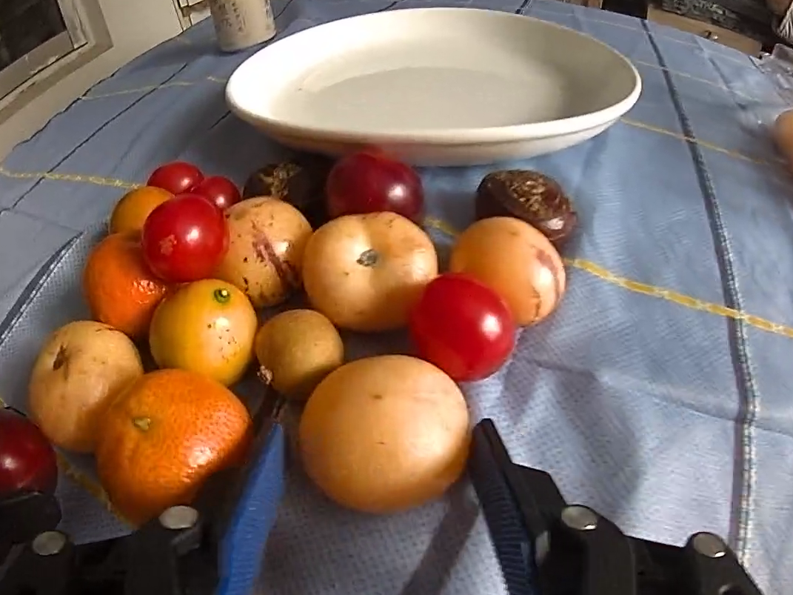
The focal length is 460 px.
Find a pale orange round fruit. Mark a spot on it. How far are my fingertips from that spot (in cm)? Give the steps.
Where the fingertips would meet: pixel (380, 443), depth ≈ 12.9 cm
Pale orange round fruit: pixel (384, 433), depth ≈ 10.8 cm
Forward = object depth - fingertip depth = 10.8 - 12.9 = -2.1 cm
Right of the fingertips ≈ 0.1 cm
Down from the fingertips ≈ -0.9 cm
Distance = √(forward² + right² + down²) = √((-2.1)² + 0.1² + (-0.9)²) = 2.3 cm
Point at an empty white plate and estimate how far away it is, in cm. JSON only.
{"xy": [432, 87], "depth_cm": 27.2}
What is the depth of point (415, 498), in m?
0.109
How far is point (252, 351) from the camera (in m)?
0.140
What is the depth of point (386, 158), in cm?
16.9
